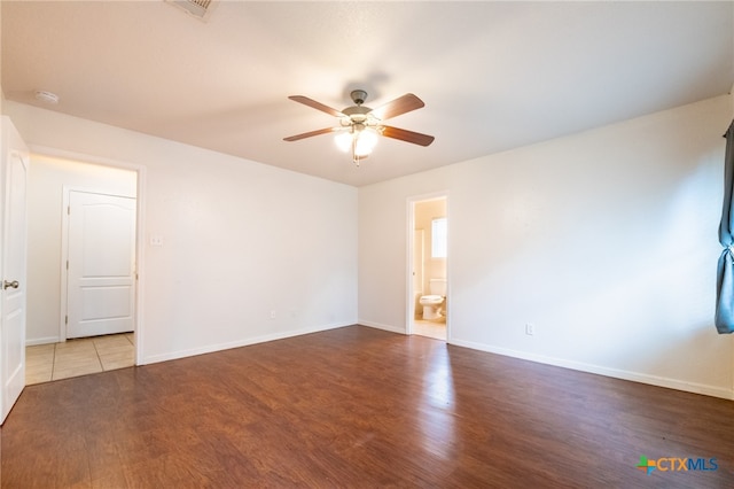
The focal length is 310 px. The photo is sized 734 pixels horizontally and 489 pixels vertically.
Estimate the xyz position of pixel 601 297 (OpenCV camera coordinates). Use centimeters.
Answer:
(241, 55, 320)

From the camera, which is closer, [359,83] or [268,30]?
[268,30]

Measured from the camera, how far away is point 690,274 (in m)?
2.76

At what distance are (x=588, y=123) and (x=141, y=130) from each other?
15.3 feet

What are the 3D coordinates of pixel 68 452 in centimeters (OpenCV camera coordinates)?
(-182, 127, 190)

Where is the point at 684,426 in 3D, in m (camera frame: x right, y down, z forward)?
(2.22, 1.27, 2.19)

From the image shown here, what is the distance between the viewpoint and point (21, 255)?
8.53 feet

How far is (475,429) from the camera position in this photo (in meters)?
2.15

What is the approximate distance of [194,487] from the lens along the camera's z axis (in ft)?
5.26

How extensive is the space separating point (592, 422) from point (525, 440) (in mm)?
629

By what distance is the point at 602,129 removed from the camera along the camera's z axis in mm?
3223

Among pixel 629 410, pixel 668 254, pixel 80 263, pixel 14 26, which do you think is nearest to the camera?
pixel 14 26

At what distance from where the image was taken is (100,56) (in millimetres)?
2139

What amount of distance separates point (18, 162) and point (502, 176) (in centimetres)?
476

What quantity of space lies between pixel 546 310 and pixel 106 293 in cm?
623

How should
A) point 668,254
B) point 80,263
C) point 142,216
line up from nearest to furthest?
point 668,254 < point 142,216 < point 80,263

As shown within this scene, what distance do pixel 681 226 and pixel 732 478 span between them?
6.59 feet

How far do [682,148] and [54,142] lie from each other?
5.83 meters

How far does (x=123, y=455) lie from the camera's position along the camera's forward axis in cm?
187

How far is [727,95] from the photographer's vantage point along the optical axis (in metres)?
2.62

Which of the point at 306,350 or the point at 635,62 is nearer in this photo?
the point at 635,62

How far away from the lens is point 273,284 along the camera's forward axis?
4602 mm

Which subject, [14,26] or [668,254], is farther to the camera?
[668,254]
